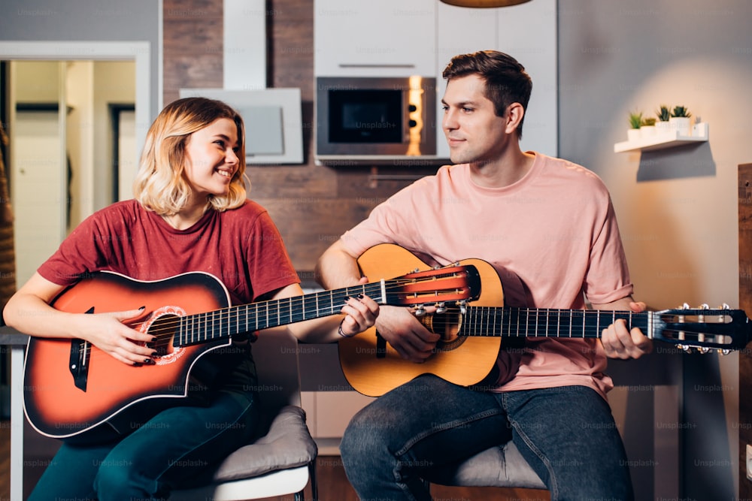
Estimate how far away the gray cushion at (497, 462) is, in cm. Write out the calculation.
Edges: (449, 483), (546, 487)
Physical size ≈ 20.9 cm
Size in pixels = √((546 − 449)² + (487 − 483)²) = 97 px
Focal length ≈ 620 px
Depth = focal length × physical size ÷ size in pixels = 620 × 20.9 ÷ 97 = 133.6 cm
